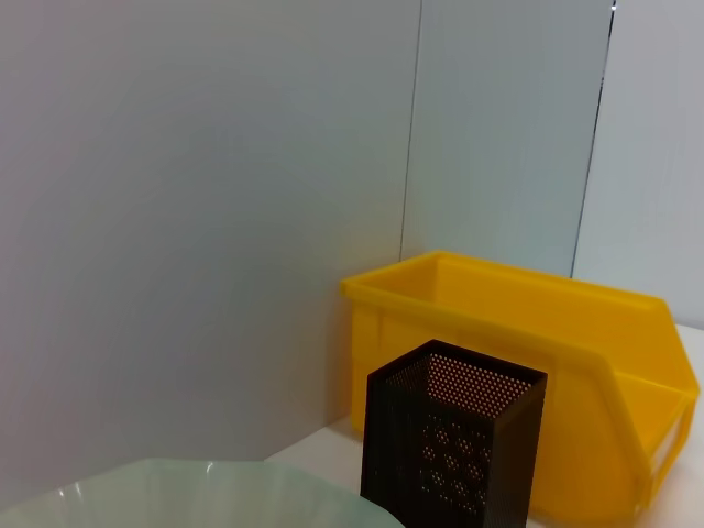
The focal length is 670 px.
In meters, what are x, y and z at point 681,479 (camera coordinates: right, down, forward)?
(0.237, 0.150, 0.475)

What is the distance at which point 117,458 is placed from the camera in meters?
0.368

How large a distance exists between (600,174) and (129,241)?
656mm

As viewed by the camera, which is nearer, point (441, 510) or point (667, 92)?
point (441, 510)

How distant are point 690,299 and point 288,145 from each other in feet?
1.974

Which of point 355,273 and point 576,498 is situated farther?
point 355,273

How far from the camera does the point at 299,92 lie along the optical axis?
41.5cm

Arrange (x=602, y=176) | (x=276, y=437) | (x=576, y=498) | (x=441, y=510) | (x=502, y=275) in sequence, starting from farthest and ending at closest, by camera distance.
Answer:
(x=602, y=176), (x=502, y=275), (x=276, y=437), (x=576, y=498), (x=441, y=510)

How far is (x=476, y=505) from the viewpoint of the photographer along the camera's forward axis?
321 mm

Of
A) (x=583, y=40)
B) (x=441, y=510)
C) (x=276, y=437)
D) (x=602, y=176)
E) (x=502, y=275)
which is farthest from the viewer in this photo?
(x=602, y=176)

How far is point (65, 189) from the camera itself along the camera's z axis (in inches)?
12.23

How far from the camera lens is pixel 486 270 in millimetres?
551

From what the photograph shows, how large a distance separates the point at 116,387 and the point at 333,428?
20.3 centimetres

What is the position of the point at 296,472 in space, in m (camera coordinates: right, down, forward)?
(-0.025, 0.110, 0.357)

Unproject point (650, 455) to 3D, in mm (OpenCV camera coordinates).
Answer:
(173, 107, 382)

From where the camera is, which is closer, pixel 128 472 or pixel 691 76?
pixel 128 472

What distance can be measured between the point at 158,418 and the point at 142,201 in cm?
12.7

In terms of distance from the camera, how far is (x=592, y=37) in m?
0.761

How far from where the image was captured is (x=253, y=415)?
1.465 ft

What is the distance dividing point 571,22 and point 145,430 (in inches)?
23.40

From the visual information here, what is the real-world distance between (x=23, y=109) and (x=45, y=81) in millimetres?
16

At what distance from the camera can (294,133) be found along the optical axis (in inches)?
16.47

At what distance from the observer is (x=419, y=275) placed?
1.795 feet
